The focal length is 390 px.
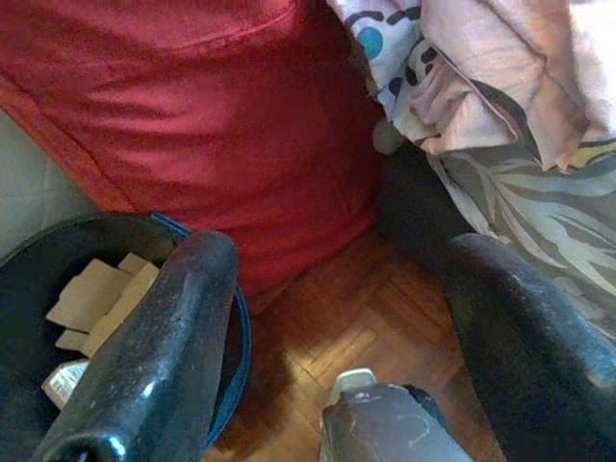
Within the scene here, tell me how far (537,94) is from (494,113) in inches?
1.26

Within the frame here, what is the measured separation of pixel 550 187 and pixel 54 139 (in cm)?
42.3

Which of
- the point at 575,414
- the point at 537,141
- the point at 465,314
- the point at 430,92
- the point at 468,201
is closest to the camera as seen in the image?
the point at 575,414

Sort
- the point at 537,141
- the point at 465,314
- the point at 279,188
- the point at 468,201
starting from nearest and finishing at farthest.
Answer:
the point at 465,314, the point at 537,141, the point at 468,201, the point at 279,188

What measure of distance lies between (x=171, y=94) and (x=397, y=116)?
0.704 feet

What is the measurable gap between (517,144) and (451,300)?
28.3cm

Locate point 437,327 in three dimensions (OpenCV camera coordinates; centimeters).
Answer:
(21.4, 15.8, 63.0)

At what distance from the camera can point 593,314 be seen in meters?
0.388

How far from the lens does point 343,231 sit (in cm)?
64.2

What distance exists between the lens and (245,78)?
361 mm

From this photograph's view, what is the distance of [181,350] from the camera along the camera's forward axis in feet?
0.199

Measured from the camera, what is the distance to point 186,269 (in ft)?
0.245

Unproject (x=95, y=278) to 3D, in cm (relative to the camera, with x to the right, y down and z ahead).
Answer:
(-27.4, 6.1, 50.0)

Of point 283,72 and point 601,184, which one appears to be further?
point 283,72

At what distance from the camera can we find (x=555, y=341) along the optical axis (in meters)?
0.060

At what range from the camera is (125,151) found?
1.133ft

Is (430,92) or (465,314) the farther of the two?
(430,92)

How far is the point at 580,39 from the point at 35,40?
340 mm

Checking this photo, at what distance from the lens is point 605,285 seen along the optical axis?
0.355m

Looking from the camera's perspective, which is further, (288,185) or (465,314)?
(288,185)

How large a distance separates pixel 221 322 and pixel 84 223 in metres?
0.452

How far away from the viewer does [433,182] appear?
47.3cm

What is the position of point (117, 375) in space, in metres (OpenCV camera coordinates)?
(-0.027, 0.021, 0.055)
